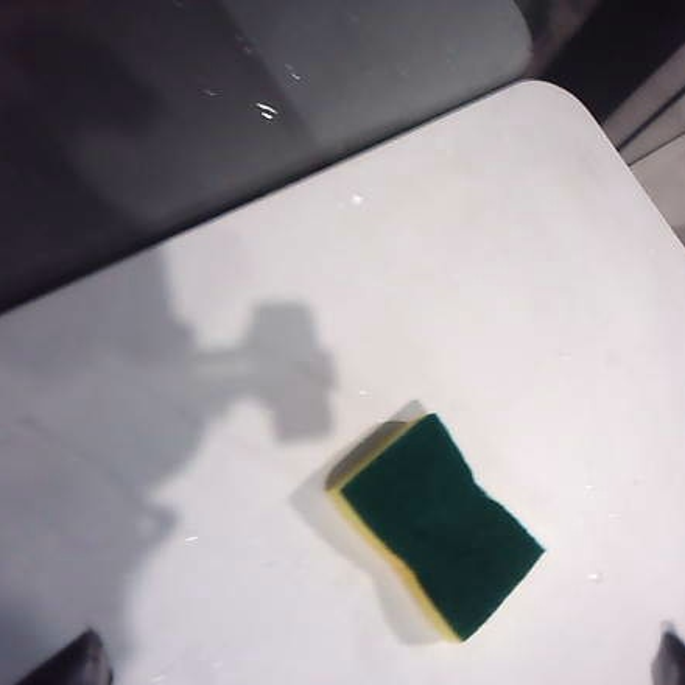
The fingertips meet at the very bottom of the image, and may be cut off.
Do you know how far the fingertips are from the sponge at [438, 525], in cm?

From the end effector fingertips to the sponge at [438, 525] it is 28.7 cm.

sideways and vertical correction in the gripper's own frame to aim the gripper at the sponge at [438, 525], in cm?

The in-plane displacement from the gripper axis to the sponge at [438, 525] amounts to 0.2 cm to the right and 17.5 cm down.

